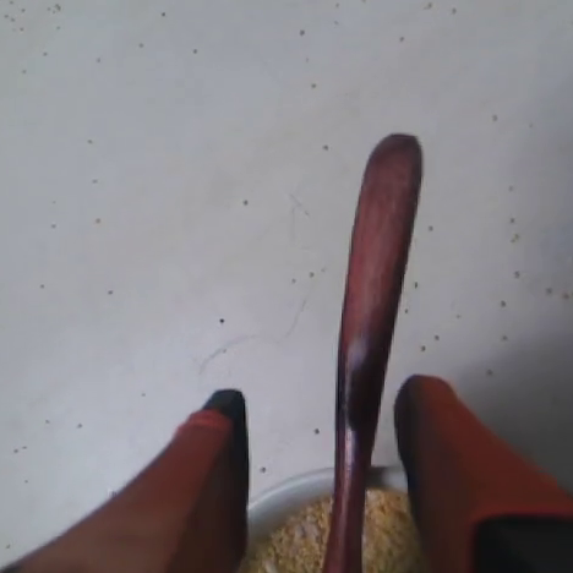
the spoon at (393,168) from gripper fingertips:
6.1 cm
